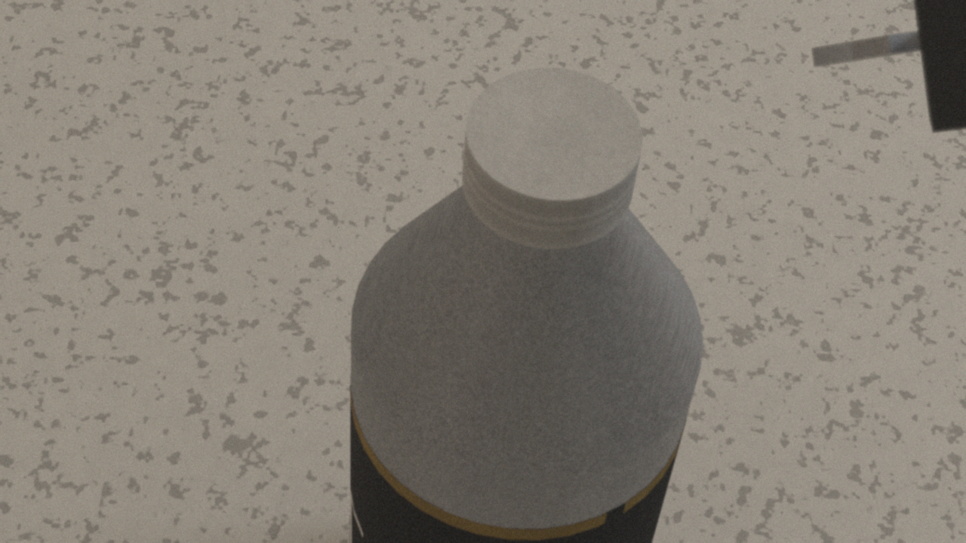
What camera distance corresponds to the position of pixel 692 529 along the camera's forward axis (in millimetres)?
470

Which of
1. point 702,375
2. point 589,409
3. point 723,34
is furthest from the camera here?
point 723,34

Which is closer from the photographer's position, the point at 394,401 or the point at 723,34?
the point at 394,401

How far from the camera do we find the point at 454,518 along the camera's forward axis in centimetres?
34.2

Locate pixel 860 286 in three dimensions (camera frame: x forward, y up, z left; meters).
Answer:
(0.523, -0.004, -0.111)

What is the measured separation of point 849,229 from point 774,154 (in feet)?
0.114

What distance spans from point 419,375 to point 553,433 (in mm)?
27

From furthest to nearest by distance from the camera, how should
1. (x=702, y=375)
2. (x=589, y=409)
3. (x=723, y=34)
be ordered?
(x=723, y=34) > (x=702, y=375) > (x=589, y=409)

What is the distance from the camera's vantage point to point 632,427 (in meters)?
0.328

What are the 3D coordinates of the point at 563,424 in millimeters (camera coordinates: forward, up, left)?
(322, -28, -15)

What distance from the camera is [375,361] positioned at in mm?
334

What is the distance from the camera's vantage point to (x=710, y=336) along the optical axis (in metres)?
0.509

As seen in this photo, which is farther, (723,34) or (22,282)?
(723,34)

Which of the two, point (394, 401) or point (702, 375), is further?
point (702, 375)

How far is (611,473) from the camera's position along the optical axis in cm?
33.1

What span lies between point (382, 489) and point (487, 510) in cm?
2.7

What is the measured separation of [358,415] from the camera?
352mm

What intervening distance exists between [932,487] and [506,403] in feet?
0.667

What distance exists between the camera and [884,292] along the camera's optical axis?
1.712ft

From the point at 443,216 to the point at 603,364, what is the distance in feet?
0.130

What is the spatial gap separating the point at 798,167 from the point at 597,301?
249 mm

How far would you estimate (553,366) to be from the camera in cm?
31.7

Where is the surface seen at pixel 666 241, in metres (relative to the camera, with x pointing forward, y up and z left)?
(0.529, 0.009, -0.054)
